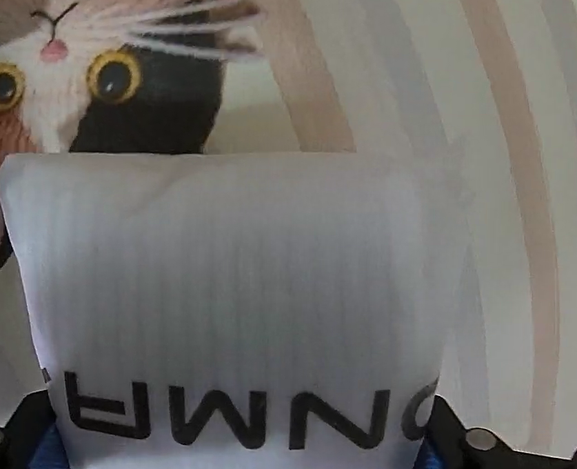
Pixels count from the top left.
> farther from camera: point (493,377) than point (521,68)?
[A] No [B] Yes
[B]
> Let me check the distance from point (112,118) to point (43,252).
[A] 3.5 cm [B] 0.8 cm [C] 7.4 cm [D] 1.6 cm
[A]
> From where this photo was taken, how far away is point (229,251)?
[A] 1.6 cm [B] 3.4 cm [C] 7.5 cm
[C]
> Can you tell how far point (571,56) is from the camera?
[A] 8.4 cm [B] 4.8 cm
[A]
